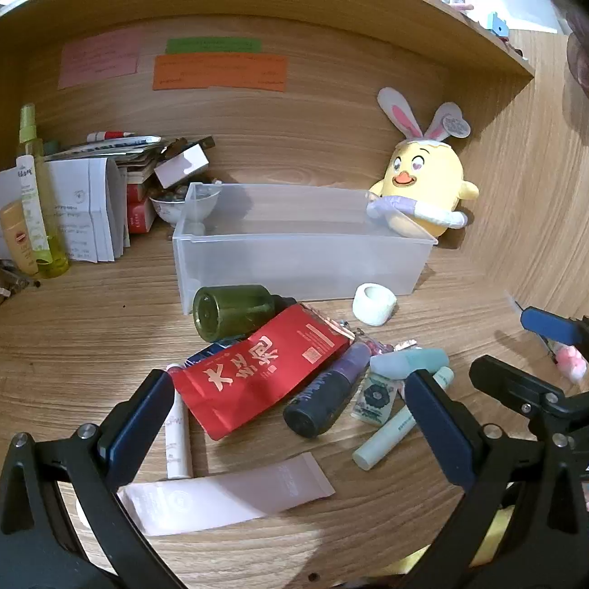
Q1. If a reach ended at the yellow chick plush instead of the red pouch, which way must the arm go to fix it, left or right?
A1. Left.

Q2. In this frame rotated by 180 degrees, is the dark purple bottle located at 331,394 to the right or left of the yellow chick plush?
A2. Right.

Q3. Suppose a depth-based mist overlay is applied to the picture. Which of the yellow chick plush or the green bottle located at 231,312 would be hidden more by the mist?
A3. The yellow chick plush.

Q4. With only the camera's flash lighting them and equally reflective surfaces, which should I tell someone will look brighter, the yellow chick plush or the mint tube located at 399,424?
A4. The mint tube.

Q5. Subtracting the camera distance of the green bottle located at 231,312 from that of the pink tube located at 231,496, is the result negative or positive?
A5. Negative.

Q6. To grab the white tape roll from the side while staying clear of the red pouch, approach from its left or right side, camera's view?
A6. Right.

